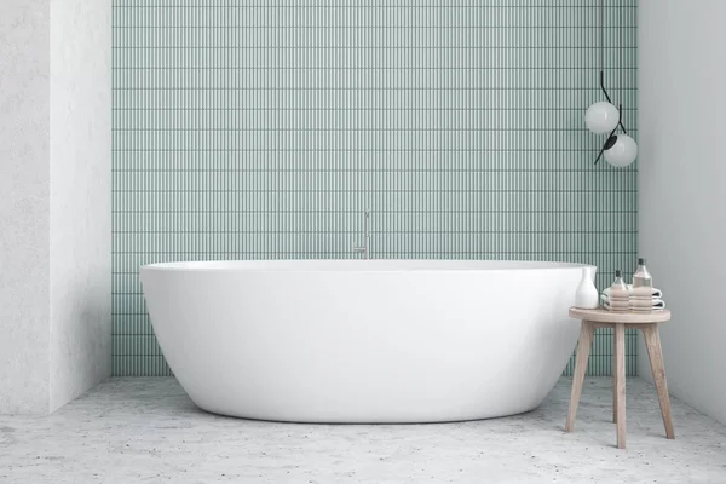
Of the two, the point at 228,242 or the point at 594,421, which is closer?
the point at 594,421

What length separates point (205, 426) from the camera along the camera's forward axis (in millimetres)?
3033

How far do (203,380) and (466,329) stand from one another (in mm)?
1004

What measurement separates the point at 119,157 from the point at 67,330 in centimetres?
108

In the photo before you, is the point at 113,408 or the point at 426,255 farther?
the point at 426,255

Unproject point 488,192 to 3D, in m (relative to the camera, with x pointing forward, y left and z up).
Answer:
(4.23, -0.64, 0.25)

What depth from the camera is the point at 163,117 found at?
13.9 ft

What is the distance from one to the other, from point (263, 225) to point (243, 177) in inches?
10.4

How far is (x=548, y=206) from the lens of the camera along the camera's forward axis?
4.23m

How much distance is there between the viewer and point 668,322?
3.76 meters

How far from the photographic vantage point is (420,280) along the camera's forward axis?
9.50ft

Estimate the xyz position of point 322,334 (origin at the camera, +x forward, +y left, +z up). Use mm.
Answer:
(2918, 142, -324)

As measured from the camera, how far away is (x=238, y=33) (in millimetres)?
4230

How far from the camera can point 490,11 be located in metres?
4.23

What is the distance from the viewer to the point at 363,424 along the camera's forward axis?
3053 millimetres

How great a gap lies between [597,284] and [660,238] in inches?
18.0

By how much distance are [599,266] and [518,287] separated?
4.58 ft

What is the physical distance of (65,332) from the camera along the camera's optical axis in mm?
3484

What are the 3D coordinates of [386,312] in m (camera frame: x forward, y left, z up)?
(2.90, -0.08, -0.25)

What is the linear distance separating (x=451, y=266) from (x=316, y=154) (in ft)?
3.03

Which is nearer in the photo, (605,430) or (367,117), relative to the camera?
(605,430)
